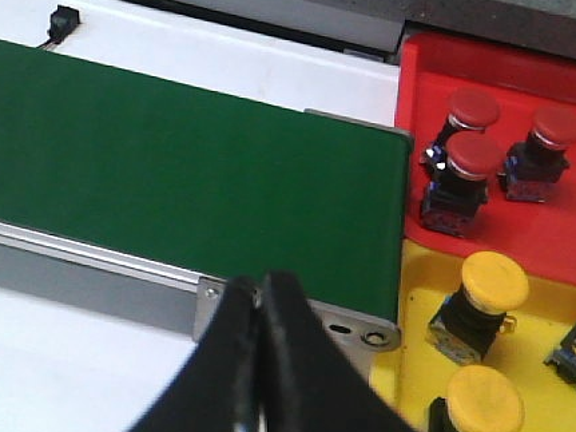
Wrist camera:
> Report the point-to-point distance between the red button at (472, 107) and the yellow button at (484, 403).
about 0.220 m
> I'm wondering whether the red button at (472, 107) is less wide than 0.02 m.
no
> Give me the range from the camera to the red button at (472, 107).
about 0.473 m
